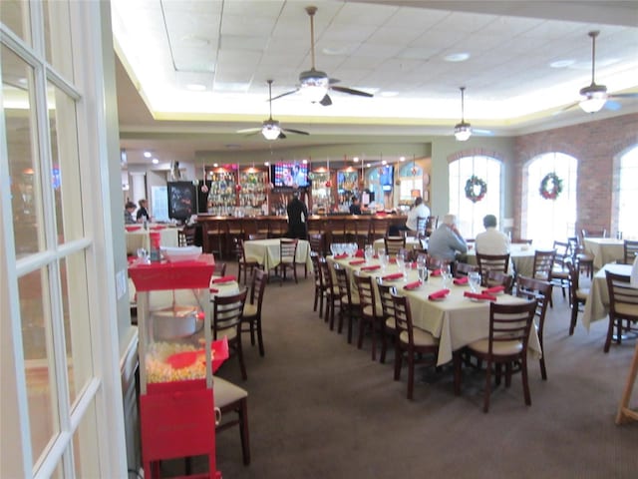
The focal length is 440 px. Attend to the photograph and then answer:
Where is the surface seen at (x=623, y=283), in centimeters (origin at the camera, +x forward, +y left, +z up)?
(492, -339, -49)

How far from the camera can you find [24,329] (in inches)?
44.3

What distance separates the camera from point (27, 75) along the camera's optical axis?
45.5 inches

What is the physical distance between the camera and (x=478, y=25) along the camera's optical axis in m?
5.68

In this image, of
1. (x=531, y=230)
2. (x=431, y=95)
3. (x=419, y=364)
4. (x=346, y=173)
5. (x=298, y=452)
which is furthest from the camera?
(x=346, y=173)

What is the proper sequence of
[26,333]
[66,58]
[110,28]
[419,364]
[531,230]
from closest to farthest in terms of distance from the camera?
[26,333], [66,58], [110,28], [419,364], [531,230]

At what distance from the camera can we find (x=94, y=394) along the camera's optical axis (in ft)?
5.08

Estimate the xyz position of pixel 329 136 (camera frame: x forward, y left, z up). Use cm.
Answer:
(1165, -28, 272)

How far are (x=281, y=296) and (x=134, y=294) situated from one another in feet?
12.6

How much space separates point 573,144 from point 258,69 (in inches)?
309

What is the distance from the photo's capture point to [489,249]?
21.9 ft

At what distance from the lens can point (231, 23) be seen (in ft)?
17.7

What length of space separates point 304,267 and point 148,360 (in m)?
7.92

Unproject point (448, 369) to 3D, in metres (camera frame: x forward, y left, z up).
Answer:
(4.53, -1.32, -1.33)

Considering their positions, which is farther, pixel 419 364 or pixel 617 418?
pixel 419 364

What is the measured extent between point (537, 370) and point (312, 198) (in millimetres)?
11005

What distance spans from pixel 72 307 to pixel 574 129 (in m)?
11.8

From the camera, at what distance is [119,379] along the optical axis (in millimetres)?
1723

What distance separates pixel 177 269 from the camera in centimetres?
218

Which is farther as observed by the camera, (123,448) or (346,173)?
(346,173)

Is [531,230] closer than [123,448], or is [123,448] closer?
[123,448]

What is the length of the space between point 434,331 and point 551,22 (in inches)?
172

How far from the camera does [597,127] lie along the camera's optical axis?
9.98 meters
